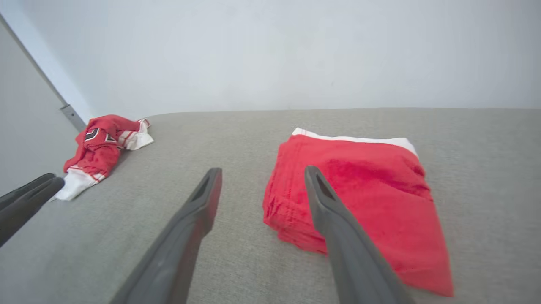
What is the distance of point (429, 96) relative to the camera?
0.479m

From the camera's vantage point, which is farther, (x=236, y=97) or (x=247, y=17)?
(x=236, y=97)

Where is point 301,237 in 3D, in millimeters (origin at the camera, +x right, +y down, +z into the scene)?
(28, 64, 188)

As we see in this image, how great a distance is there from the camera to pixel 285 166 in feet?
0.756

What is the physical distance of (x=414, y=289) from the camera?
0.160m

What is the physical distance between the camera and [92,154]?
0.403m

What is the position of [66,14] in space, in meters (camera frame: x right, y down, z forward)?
(-0.757, -0.563, 0.701)

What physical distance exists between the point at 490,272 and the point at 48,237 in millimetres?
556

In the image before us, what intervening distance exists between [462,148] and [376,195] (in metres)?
0.175

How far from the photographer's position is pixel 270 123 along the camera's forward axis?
1.352ft

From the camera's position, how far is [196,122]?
1.613ft

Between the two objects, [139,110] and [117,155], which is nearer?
[117,155]

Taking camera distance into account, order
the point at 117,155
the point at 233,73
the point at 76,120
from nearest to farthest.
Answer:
the point at 117,155 → the point at 233,73 → the point at 76,120

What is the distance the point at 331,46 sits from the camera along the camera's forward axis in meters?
0.490

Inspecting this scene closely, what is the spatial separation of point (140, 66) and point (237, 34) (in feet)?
1.388

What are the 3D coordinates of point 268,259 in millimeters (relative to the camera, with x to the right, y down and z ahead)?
(-3, 92, 207)

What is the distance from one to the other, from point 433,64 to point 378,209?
1.486 ft

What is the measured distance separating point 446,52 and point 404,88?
3.98 inches

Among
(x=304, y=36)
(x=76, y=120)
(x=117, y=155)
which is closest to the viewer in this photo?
(x=117, y=155)

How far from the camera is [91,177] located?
1.228 feet

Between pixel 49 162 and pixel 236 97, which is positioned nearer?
pixel 236 97

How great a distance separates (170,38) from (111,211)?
0.564 meters

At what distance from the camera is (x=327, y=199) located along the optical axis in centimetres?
8.5
